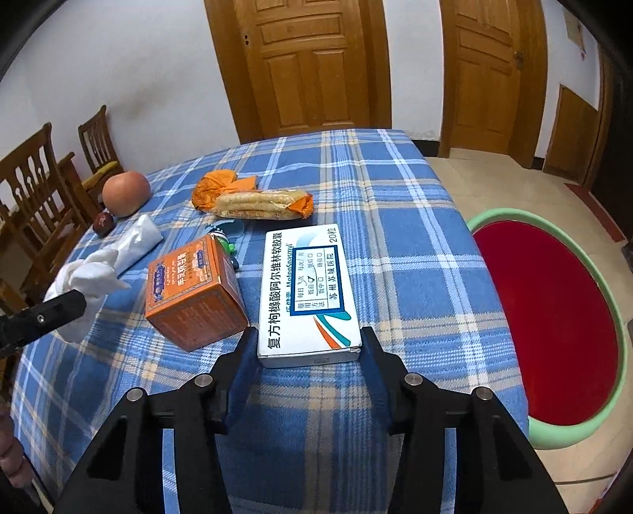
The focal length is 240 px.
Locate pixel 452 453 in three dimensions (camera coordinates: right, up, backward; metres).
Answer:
(0.066, -0.086, -0.076)

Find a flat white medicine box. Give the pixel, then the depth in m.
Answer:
[309, 292], 0.127 m

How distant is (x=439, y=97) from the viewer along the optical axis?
106.8 cm

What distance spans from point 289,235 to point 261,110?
5.534 feet

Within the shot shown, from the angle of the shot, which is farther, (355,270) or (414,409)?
(355,270)

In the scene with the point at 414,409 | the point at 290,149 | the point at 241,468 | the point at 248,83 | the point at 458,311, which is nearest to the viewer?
the point at 414,409

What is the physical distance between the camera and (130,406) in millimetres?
53

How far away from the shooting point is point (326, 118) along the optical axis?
1.448 metres

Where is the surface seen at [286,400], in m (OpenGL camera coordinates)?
(-0.012, -0.064, -0.109)

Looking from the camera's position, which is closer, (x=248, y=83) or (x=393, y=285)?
(x=393, y=285)

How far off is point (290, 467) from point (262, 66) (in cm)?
180.2

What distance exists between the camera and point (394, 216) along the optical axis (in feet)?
0.602

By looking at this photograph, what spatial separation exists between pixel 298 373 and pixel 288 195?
12.1 cm

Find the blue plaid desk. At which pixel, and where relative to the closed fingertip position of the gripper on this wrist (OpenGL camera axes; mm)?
(395,206), offset (69, 91, -62)

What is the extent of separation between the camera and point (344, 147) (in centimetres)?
28.3

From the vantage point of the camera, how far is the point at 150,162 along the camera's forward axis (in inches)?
55.58

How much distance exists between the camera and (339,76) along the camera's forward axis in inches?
47.23

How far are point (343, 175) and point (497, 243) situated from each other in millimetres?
189

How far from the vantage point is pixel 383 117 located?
1231mm
